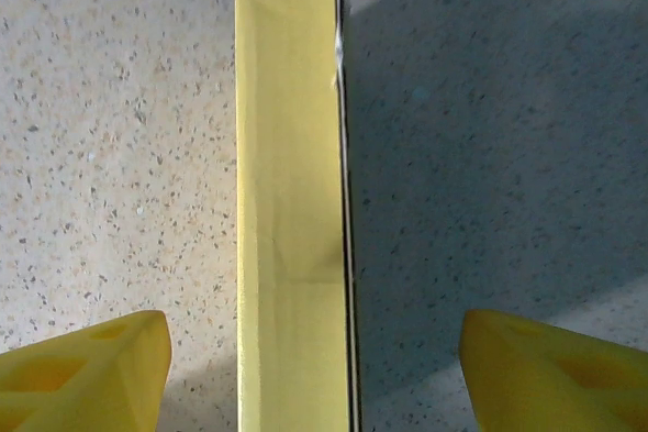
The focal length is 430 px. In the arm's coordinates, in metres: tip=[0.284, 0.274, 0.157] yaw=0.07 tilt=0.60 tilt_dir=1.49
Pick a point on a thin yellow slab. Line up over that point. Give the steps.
Thin yellow slab: pixel (292, 357)
Where the gripper would land: (308, 318)
Gap right in the image ≈ -0.004 m
Gap up in the image ≈ -0.009 m
Image right, in the arm's axes = (cos(yaw), sin(yaw)) = (cos(0.07), sin(0.07)) = (0.998, 0.070)
Image up, in the arm's axes = (-sin(yaw), cos(yaw)) = (-0.070, 0.998)
Move = gap right · image right + gap up · image up = -0.004 · (0.998, 0.070) + (-0.009) · (-0.070, 0.998) = (-0.003, -0.009) m
New position = tip + move = (0.284, 0.274) + (-0.003, -0.009) = (0.281, 0.265) m
Length of the move = √((-0.003)² + (-0.009)²) = 0.009 m
Lined up before the move (within 0.02 m)? 0.009 < 0.02, so yes
